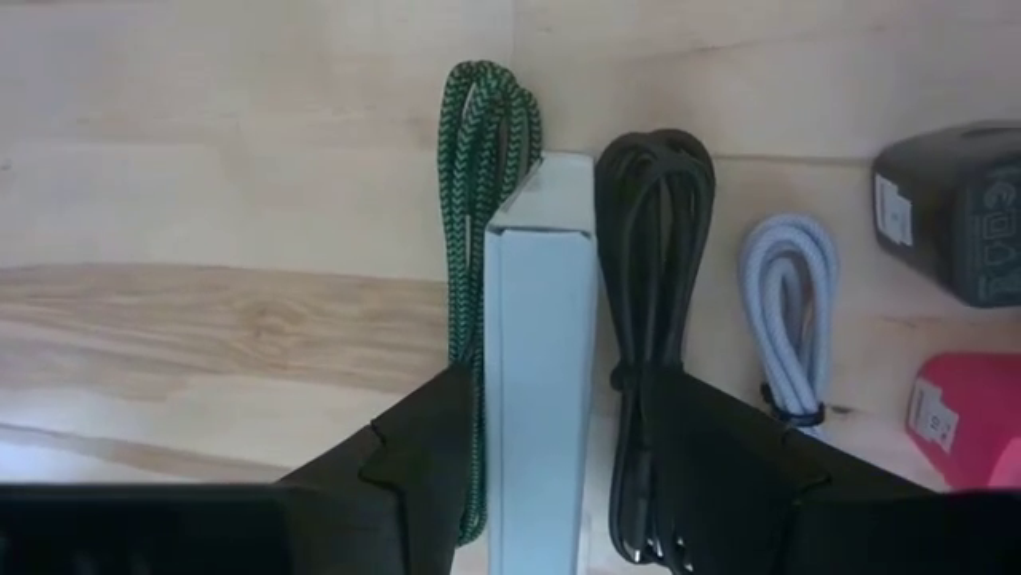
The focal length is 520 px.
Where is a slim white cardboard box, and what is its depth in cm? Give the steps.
Position in the image: (522, 289)
Edge pixels: (485, 364), (591, 364)
Apparent size = 591 - 485 = 106 px
Actual size ~ 1.7 cm
Depth = focal length * actual size / apparent size = 520 * 1.7 / 106 = 8.3 cm
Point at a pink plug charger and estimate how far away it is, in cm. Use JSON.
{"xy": [965, 393], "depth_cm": 13.7}
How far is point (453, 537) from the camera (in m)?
0.088
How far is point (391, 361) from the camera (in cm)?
19.0
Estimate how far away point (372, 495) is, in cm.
5.4
